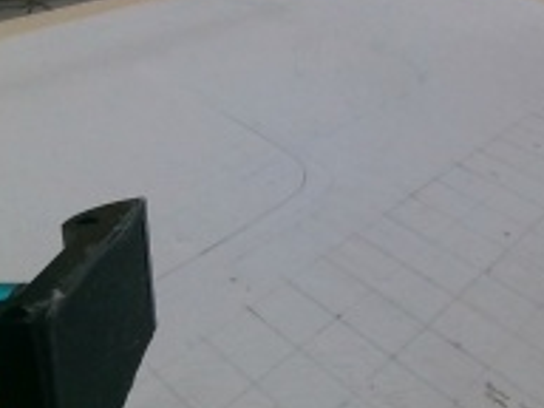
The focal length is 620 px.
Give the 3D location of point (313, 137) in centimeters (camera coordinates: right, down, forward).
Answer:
(2.1, -3.3, 30.5)

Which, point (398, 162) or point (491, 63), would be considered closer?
point (398, 162)

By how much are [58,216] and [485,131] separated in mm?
214

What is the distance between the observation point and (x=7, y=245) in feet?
0.764

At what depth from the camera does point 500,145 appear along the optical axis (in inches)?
12.12

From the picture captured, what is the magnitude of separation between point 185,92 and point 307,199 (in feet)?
0.367

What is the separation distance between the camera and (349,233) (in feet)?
0.807

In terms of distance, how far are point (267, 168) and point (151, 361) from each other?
4.57 inches

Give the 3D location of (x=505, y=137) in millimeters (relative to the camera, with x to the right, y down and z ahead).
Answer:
(122, -35, 315)

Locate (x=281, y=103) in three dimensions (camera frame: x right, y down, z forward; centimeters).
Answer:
(0.6, -5.4, 33.2)

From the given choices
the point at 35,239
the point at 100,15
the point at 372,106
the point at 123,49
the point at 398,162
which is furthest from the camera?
the point at 100,15

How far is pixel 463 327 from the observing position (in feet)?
0.685

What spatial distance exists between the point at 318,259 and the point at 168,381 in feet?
0.246

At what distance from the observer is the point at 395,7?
46.7 centimetres

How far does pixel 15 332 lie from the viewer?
0.068 meters

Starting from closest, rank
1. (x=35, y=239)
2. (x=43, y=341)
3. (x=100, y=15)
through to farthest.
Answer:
(x=43, y=341) < (x=35, y=239) < (x=100, y=15)

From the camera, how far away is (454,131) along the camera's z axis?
318 millimetres

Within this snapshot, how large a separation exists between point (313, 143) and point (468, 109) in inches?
3.94

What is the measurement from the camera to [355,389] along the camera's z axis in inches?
7.36

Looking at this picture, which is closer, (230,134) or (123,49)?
(230,134)

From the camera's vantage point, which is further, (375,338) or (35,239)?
(35,239)

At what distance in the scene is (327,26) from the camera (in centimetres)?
42.3
